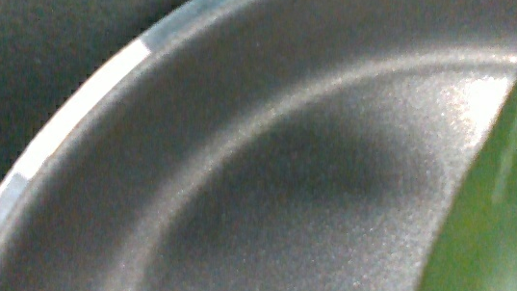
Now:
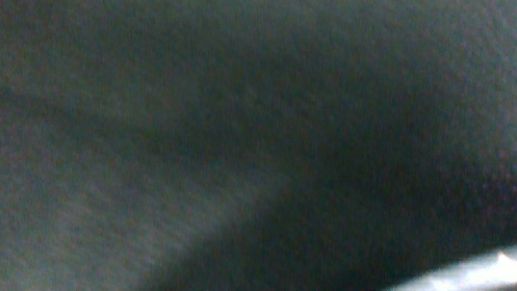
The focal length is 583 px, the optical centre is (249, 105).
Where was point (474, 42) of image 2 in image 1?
out of view
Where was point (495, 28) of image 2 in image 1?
out of view
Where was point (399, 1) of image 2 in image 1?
out of view
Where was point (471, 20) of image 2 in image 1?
out of view
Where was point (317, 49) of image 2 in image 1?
out of view
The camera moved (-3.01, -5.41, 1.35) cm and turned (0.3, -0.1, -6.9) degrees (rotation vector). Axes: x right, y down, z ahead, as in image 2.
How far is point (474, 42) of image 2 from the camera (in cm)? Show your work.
Same point in image 1: out of view, so can't triangulate
Depth ~ 13.5 cm
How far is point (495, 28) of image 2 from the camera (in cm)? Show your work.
Same point in image 1: out of view, so can't triangulate
Depth ~ 13.5 cm
